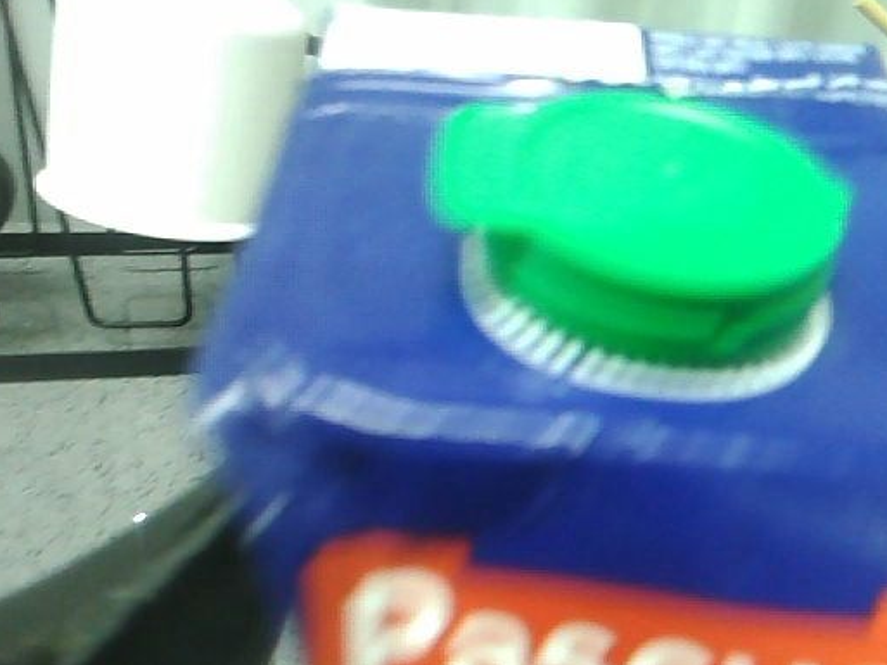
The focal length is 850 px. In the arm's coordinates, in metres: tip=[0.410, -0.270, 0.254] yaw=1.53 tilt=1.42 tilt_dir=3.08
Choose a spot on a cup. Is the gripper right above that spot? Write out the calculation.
Cup: pixel (177, 63)
Going straight down, the gripper lands at: (546, 551)
Error right in the picture ≈ -0.122 m
Error up in the picture ≈ 0.202 m
Picture right, in the arm's axes = (cos(yaw), sin(yaw)) = (cos(1.53), sin(1.53)) = (0.041, 0.999)
Picture up, in the arm's axes = (-sin(yaw), cos(yaw)) = (-0.999, 0.041)
Move = error right × picture right + error up × picture up = -0.122 × (0.041, 0.999) + 0.202 × (-0.999, 0.041) = (-0.207, -0.114) m
Goal = tip + move = (0.410, -0.270) + (-0.207, -0.114) = (0.203, -0.384) m
Distance to move = √((-0.207)² + (-0.114)²) = 0.236 m
Lined up (within 0.02 m)? 0.236 ≥ 0.02, so no
